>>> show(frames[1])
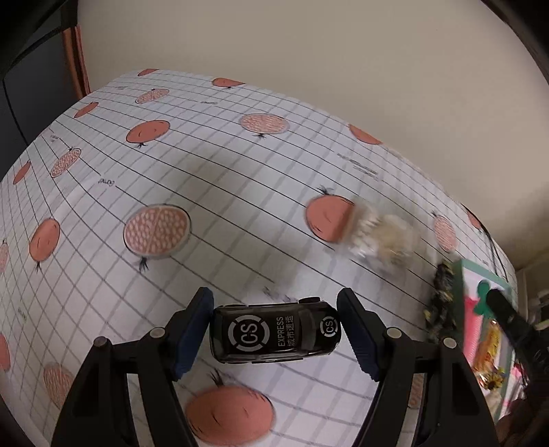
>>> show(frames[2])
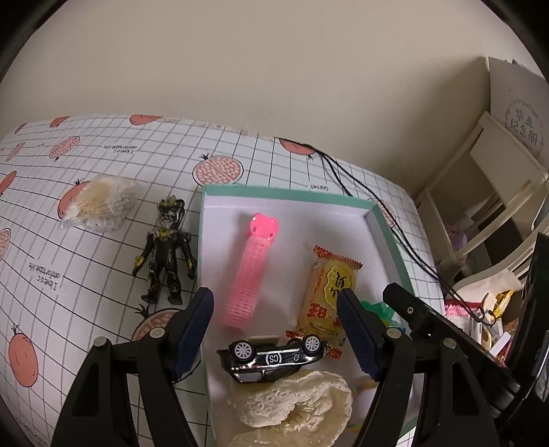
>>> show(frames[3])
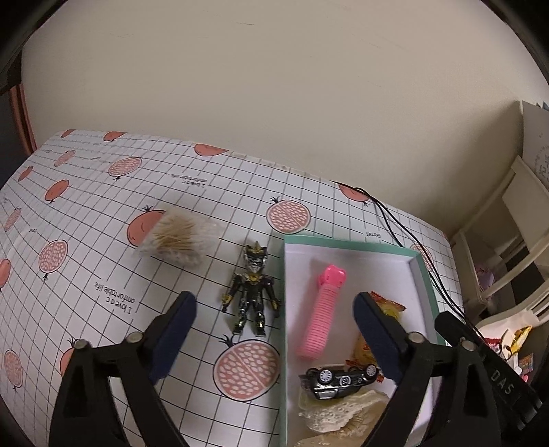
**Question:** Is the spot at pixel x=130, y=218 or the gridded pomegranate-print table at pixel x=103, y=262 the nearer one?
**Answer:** gridded pomegranate-print table at pixel x=103, y=262

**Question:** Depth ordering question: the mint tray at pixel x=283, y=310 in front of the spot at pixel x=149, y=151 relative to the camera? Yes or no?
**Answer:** yes

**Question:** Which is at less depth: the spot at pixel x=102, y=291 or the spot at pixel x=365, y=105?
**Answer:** spot at pixel x=102, y=291

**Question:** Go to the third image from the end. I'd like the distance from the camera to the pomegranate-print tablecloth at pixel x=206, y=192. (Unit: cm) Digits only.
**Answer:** 20.9

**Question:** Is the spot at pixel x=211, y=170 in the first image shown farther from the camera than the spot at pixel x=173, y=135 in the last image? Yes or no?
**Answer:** no

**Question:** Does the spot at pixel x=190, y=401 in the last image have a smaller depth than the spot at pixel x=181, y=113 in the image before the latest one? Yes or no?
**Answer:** yes

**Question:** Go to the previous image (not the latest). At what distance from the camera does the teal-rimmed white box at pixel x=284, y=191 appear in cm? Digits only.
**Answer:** 23.2

